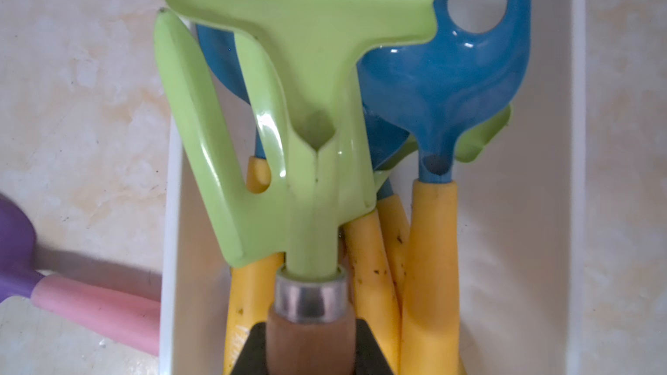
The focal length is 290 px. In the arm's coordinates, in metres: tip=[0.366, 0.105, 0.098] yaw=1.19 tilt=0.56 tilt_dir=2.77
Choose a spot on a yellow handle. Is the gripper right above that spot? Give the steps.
Yellow handle: pixel (430, 288)
Spot straight below the gripper: (307, 345)
Offset right in the image: about 0.052 m
Offset up in the image: about 0.011 m
Image right, in the arm's axes = (cos(yaw), sin(yaw)) = (cos(1.19), sin(1.19)) = (0.372, 0.928)
Image up, in the arm's axes = (-sin(yaw), cos(yaw)) = (-0.928, 0.372)
Move = offset right * image right + offset up * image up = 0.052 * (0.372, 0.928) + 0.011 * (-0.928, 0.372) = (0.009, 0.052) m
Goal = tip + move = (0.366, 0.105) + (0.009, 0.052) = (0.375, 0.157) m
Length of the move = sqrt(0.009^2 + 0.052^2) = 0.053 m
Lined up (within 0.02 m)? 0.053 >= 0.02, so no
